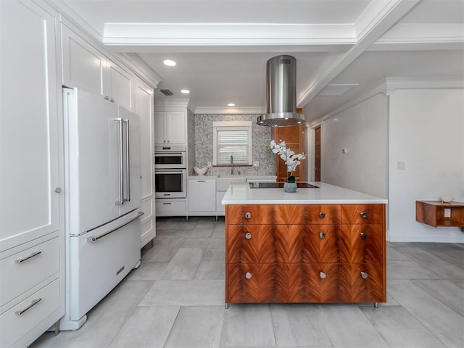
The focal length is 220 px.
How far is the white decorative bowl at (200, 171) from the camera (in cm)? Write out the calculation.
Edge pixels: (193, 169), (208, 168)
Physical size ≈ 32.6 cm
Size in the image = sqrt((208 - 193)^2 + (169 - 168)^2) = 15 px
Distance = focal length * physical size / size in the image = 220 * 32.6 / 15 = 478.1 cm
